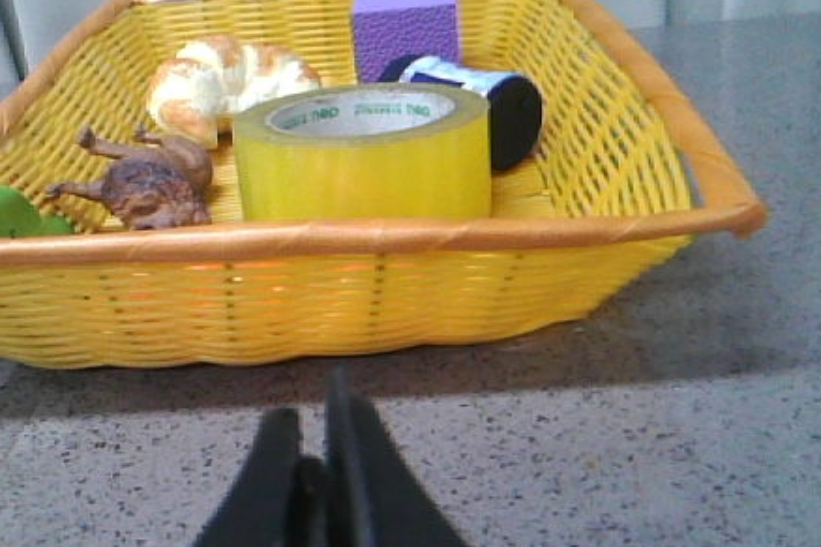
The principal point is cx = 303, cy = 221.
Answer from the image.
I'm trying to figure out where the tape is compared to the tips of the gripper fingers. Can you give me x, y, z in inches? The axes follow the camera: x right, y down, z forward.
(0.7, -2.3, 9.1)

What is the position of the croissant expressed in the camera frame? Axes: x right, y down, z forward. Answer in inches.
(-1.7, -3.1, 20.4)

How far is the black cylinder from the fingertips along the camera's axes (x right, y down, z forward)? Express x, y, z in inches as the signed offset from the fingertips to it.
(3.9, -3.1, 12.9)

